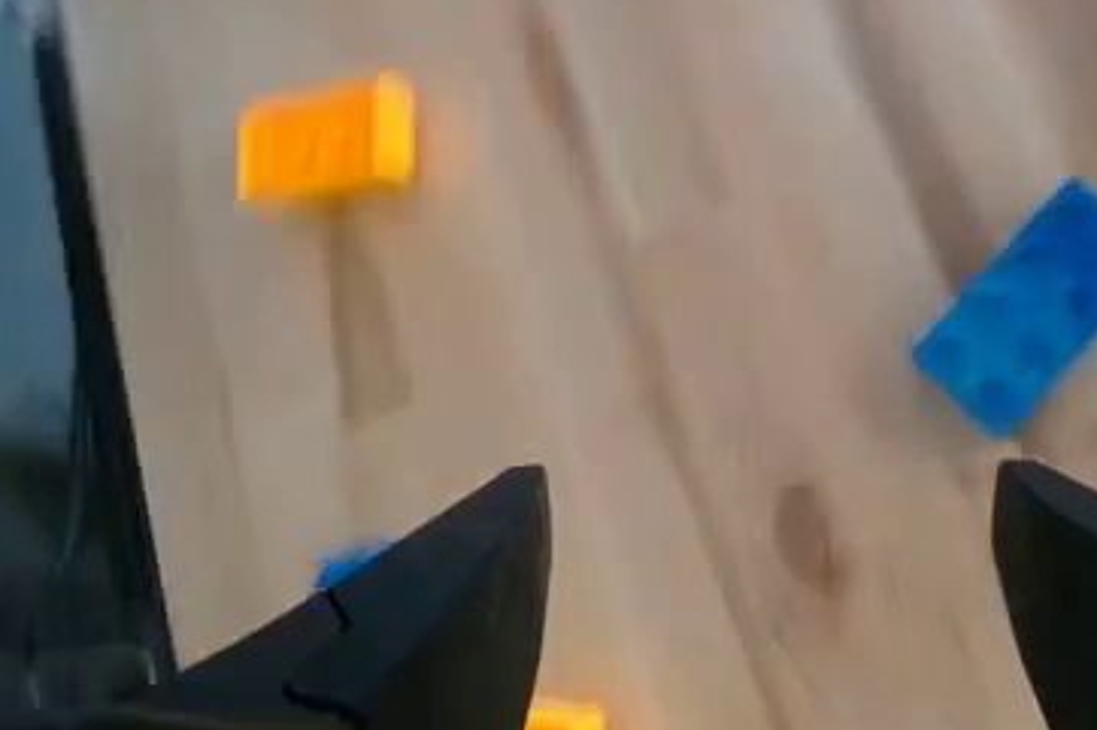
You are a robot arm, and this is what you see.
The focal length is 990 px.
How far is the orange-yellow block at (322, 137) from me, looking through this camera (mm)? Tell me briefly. Somewhere near 349mm.
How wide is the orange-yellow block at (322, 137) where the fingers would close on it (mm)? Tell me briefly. Around 38mm across.
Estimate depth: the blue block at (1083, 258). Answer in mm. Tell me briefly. The blue block at (1083, 258) sits about 251mm away.
